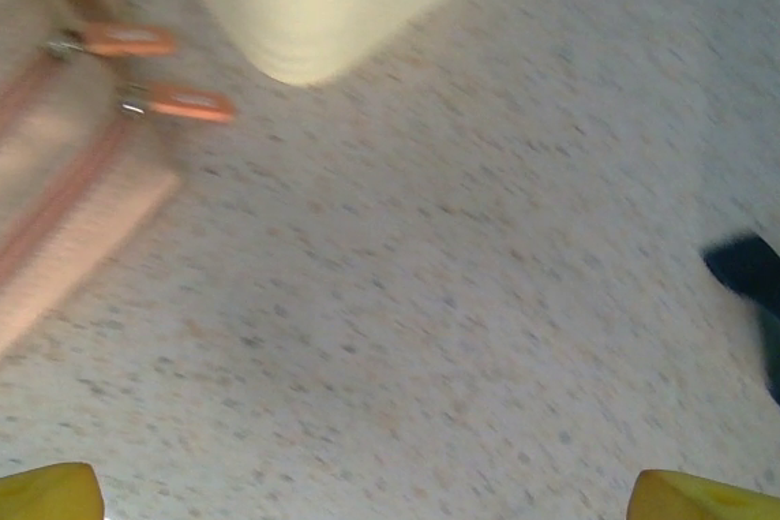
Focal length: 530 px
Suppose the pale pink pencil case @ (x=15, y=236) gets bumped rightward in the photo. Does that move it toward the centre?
yes
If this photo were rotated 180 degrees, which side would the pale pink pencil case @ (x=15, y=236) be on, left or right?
right
